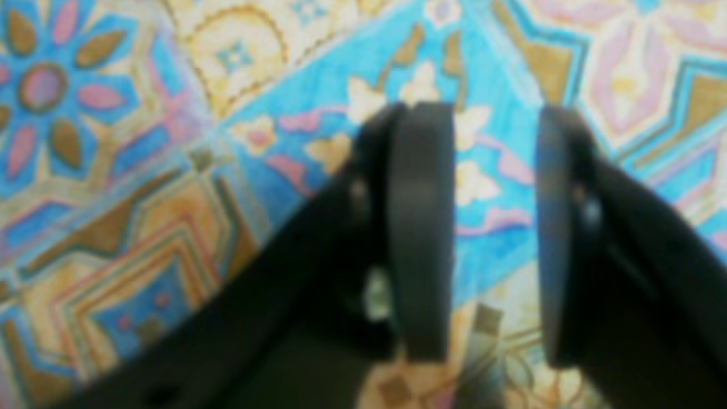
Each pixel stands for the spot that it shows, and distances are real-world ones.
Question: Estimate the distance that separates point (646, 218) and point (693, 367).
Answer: 1.0 in.

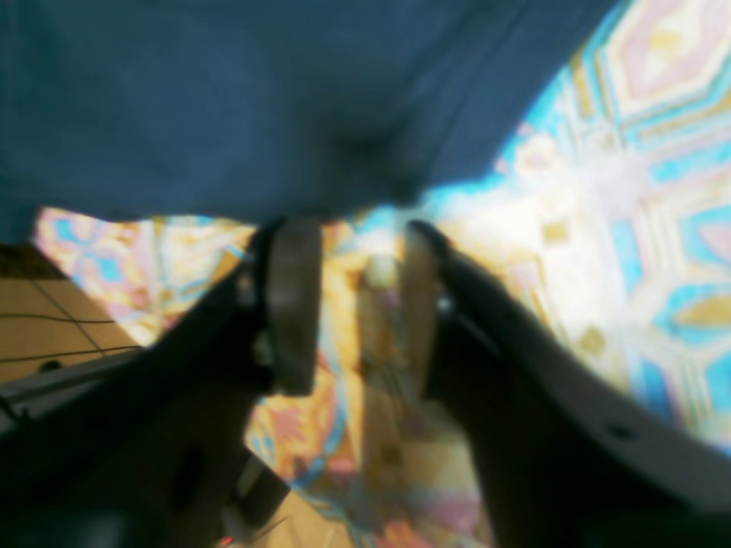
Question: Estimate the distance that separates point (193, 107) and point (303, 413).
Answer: 4.9 in.

